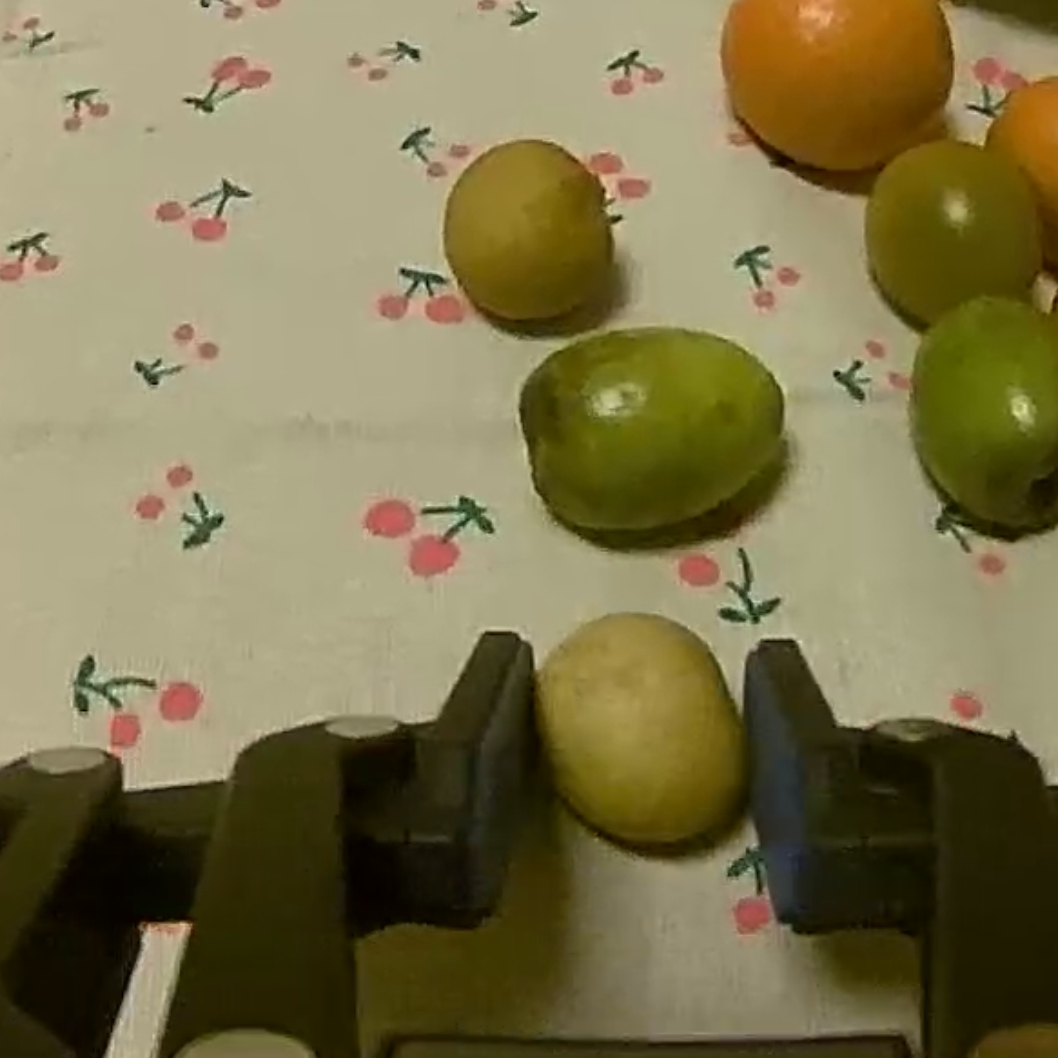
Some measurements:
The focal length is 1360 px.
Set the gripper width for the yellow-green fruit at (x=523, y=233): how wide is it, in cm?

2.5 cm

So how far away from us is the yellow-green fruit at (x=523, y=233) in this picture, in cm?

19.6 cm

